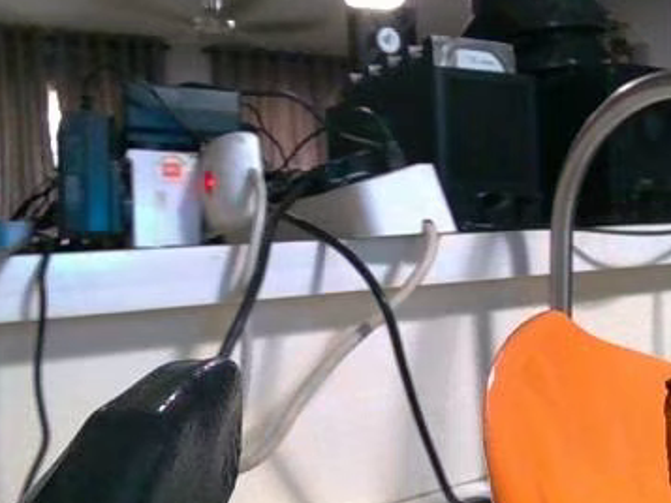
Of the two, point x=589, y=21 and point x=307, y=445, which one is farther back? point x=589, y=21
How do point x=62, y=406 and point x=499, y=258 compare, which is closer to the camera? point x=62, y=406
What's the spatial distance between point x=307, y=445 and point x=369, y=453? 5 cm
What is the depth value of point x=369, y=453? 55 cm
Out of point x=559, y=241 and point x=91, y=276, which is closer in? point x=91, y=276
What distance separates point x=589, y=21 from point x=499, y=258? 35 cm
